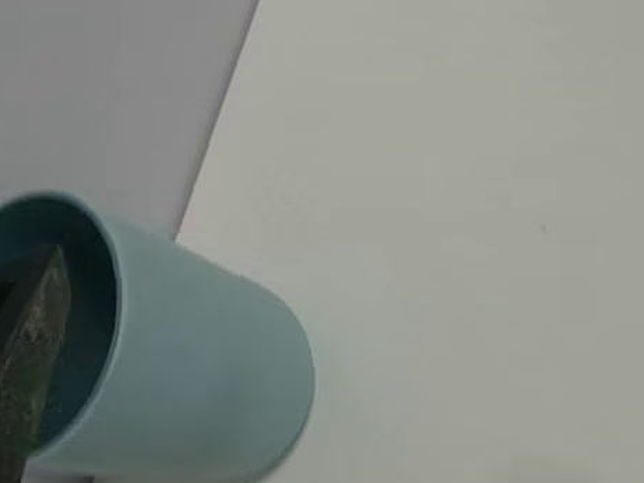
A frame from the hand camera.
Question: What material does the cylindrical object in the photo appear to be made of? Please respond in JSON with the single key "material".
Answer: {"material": "plastic"}

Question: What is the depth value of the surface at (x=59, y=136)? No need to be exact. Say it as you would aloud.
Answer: three hundred twenty-one millimetres

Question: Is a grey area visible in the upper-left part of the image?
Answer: Yes, a grey area is visible in the upper-left part of the image.

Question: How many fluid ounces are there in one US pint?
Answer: There are 16 US fluid ounces in one US pint.

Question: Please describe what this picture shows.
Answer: The picture shows a light blue-teal cup tilted on its side in the lower left, with a dark, worn-looking object at its opening, against a plain off-white surface bordered by a grey area.

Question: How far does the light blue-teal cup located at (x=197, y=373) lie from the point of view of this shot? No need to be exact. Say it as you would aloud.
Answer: two hundred forty-six millimetres

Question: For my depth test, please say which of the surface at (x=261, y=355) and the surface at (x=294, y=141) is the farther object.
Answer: the surface at (x=294, y=141)

